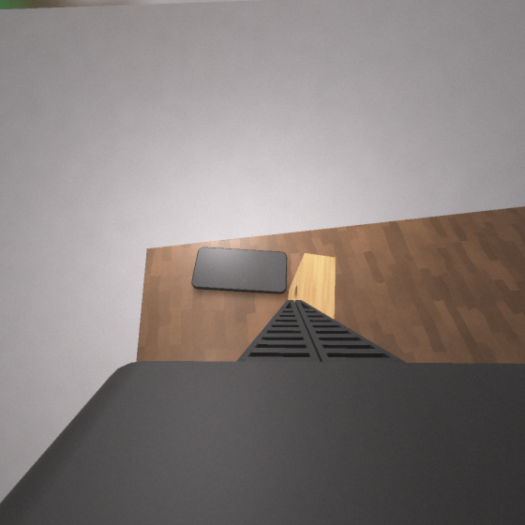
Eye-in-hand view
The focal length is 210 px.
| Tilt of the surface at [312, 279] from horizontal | 0 deg |
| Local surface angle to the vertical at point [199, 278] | 90 deg |
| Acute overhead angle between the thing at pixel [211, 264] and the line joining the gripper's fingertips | 3 deg |
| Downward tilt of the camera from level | 66 deg |
